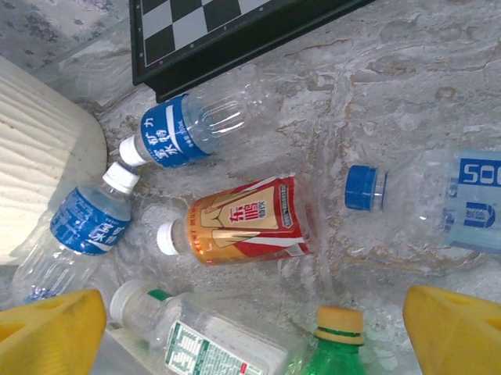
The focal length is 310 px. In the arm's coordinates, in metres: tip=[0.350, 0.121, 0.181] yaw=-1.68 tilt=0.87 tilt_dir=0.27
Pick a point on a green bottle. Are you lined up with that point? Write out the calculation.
Green bottle: pixel (337, 344)
Spot straight below the gripper: (342, 299)
Offset right in the image ≈ -0.001 m
Offset up in the image ≈ -0.026 m
Image right, in the arm's axes = (cos(yaw), sin(yaw)) = (cos(-1.68), sin(-1.68)) = (-0.109, -0.994)
Image up, in the arm's axes = (-sin(yaw), cos(yaw)) = (0.994, -0.109)
Move = offset right * image right + offset up * image up = -0.001 * (-0.109, -0.994) + (-0.026) * (0.994, -0.109) = (-0.026, 0.004) m
New position = tip + move = (0.350, 0.121) + (-0.026, 0.004) = (0.324, 0.125) m
Length of the move = sqrt((-0.026)^2 + 0.004^2) = 0.026 m
Lined up (within 0.02 m)? 0.026 >= 0.02, so no
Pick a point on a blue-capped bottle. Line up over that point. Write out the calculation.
Blue-capped bottle: pixel (462, 199)
Spot straight below the gripper: (342, 299)
Offset right in the image ≈ 0.081 m
Offset up in the image ≈ 0.051 m
Image right, in the arm's axes = (cos(yaw), sin(yaw)) = (cos(-1.68), sin(-1.68)) = (-0.109, -0.994)
Image up, in the arm's axes = (-sin(yaw), cos(yaw)) = (0.994, -0.109)
Move = offset right * image right + offset up * image up = 0.081 * (-0.109, -0.994) + 0.051 * (0.994, -0.109) = (0.042, -0.086) m
New position = tip + move = (0.350, 0.121) + (0.042, -0.086) = (0.392, 0.035) m
Length of the move = sqrt(0.042^2 + (-0.086)^2) = 0.096 m
Lined up before the move (within 0.02 m)? 0.096 >= 0.02, so no
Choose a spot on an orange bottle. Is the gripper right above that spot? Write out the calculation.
Orange bottle: pixel (246, 226)
Spot straight below the gripper: (342, 299)
Offset right in the image ≈ -0.051 m
Offset up in the image ≈ 0.050 m
Image right, in the arm's axes = (cos(yaw), sin(yaw)) = (cos(-1.68), sin(-1.68)) = (-0.109, -0.994)
Image up, in the arm's axes = (-sin(yaw), cos(yaw)) = (0.994, -0.109)
Move = offset right * image right + offset up * image up = -0.051 * (-0.109, -0.994) + 0.050 * (0.994, -0.109) = (0.055, 0.045) m
New position = tip + move = (0.350, 0.121) + (0.055, 0.045) = (0.405, 0.166) m
Length of the move = sqrt(0.055^2 + 0.045^2) = 0.071 m
Lined up (within 0.02 m)? 0.071 >= 0.02, so no
